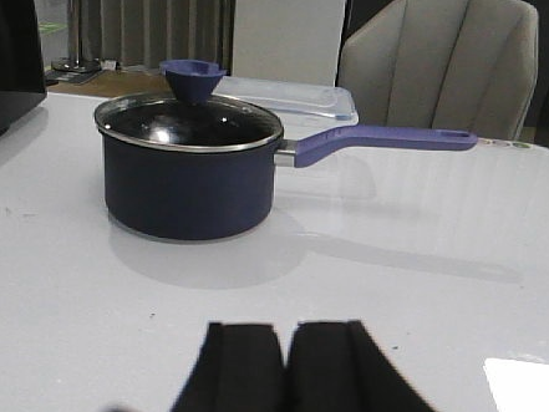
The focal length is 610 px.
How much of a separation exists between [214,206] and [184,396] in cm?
44.2

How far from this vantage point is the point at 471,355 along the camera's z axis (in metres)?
0.435

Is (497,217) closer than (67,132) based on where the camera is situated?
Yes

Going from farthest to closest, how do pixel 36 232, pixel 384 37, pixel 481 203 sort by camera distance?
pixel 384 37 → pixel 481 203 → pixel 36 232

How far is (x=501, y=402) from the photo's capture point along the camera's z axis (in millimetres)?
394

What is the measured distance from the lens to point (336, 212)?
0.631m

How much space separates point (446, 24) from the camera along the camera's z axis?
1570mm

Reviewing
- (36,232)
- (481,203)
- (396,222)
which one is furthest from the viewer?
(481,203)

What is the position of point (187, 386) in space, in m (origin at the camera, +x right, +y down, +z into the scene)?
(-0.013, 0.028, 0.094)

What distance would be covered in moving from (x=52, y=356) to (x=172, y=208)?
17.1cm

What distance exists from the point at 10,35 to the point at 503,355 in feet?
2.068

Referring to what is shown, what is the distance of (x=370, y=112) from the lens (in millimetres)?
1648

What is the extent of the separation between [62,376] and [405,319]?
9.70 inches

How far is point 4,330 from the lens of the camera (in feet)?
1.350

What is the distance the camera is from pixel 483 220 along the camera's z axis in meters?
0.646

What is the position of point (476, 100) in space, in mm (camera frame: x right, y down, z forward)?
(500, -262, 1525)

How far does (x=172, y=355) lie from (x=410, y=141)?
30.0 centimetres

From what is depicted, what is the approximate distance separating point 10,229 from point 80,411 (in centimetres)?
23.7

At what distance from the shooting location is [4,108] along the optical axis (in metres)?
0.723

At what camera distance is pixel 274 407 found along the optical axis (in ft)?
0.291

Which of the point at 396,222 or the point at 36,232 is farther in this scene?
the point at 396,222

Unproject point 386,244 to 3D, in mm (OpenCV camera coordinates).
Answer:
(106, 36, 578)

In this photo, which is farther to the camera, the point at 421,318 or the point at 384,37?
the point at 384,37
